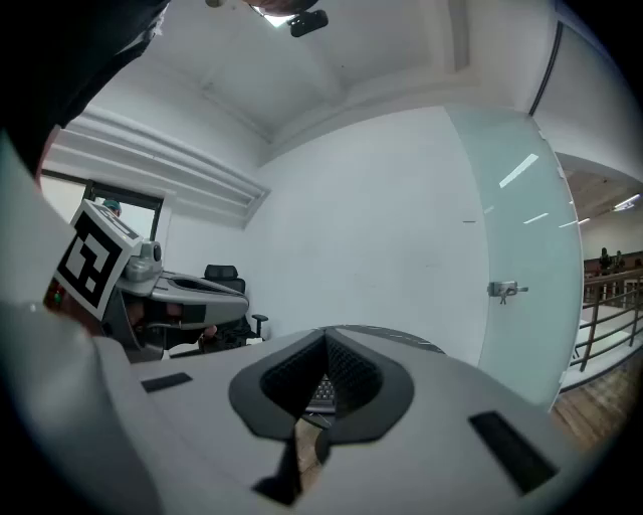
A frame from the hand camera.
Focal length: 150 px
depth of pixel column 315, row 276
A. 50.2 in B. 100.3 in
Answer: A.
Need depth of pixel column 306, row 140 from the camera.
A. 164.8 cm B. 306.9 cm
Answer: A.
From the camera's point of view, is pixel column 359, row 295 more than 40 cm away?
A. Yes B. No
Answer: A.
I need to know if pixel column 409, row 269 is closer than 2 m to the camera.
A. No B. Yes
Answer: B.
